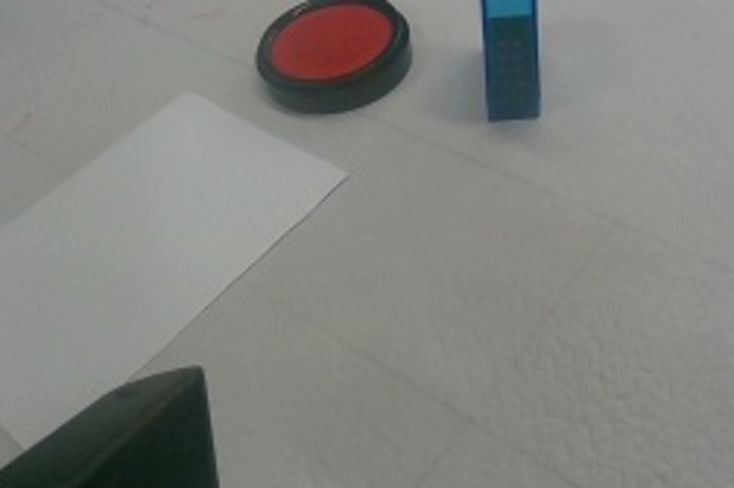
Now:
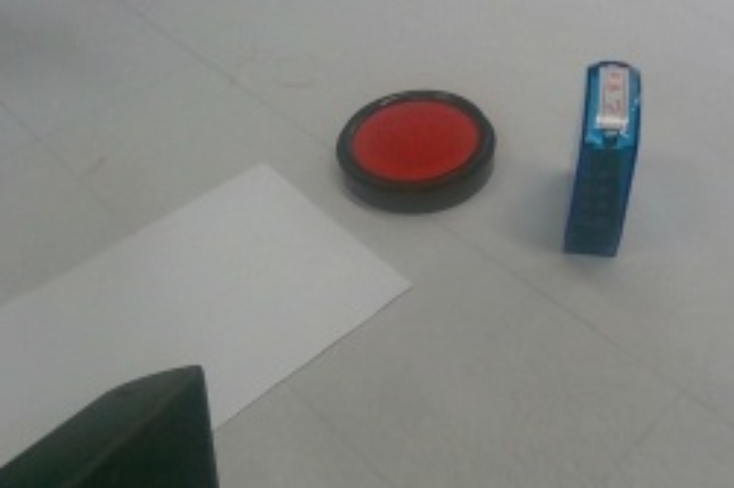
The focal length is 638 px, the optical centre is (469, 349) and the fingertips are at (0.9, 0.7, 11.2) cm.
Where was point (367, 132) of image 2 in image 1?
[283, 43]
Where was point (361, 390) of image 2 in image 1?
[314, 273]
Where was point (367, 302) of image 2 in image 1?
[308, 196]
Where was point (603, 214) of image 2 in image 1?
[521, 80]
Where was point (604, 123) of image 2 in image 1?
out of view
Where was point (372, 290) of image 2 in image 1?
[311, 186]
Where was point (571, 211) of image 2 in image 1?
[488, 83]
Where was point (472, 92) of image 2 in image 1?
out of view
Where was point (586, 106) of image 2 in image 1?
out of view
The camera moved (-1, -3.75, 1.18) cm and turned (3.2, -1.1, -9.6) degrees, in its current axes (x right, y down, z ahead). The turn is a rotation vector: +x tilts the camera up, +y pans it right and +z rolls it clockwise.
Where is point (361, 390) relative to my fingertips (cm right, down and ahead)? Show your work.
Same point in image 1: (314, 273)
Lens distortion: small
Without the rotation = (314, 273) rotated by (-3.2, 1.1, 9.6) degrees = (339, 286)
Disparity in y = 286 - 390 = -104 px
Pixels from centre = 286 - 349 = -63 px
Depth = (focal length × move down - pixels from centre × move ahead) / disparity = (638 × (-3.75) - (-63) × 1.18) / (-104) = (-2392.5 - (-74.34)) / (-104) = -2318.16 / (-104) = 22.3 cm
Right of the camera = (x - centre x) × depth / focal length = (361 - 469) × 22.3 / 638 = -3.8 cm
Down from the camera = (y - centre y) × depth / focal length = (390 - 349) × 22.3 / 638 = 1.4 cm
From the fingertips = (right, down, depth) - fingertips = (-3.8, 1.4, 22.3) - (0.9, 0.7, 11.2) = (-4.7, 0.7, 11.1) cm
Between the fingers? no
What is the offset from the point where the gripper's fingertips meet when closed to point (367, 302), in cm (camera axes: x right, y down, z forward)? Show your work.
Same point in image 1: (308, 196)
Lens distortion: small
Without the rotation = (308, 196) rotated by (-3.2, 1.1, 9.6) degrees = (347, 210)
Disparity in y = 210 - 302 = -92 px
Pixels from centre = 210 - 349 = -139 px
Depth = (focal length × move down - pixels from centre × move ahead) / disparity = (638 × (-3.75) - (-139) × 1.18) / (-92) = (-2392.5 - (-164.02)) / (-92) = -2228.48 / (-92) = 24.2 cm
Right of the camera = (x - centre x) × depth / focal length = (367 - 469) × 24.2 / 638 = -3.9 cm
Down from the camera = (y - centre y) × depth / focal length = (302 - 349) × 24.2 / 638 = -1.8 cm
From the fingertips = (right, down, depth) - fingertips = (-3.9, -1.8, 24.2) - (0.9, 0.7, 11.2) = (-4.8, -2.5, 13.0) cm
Between the fingers? no
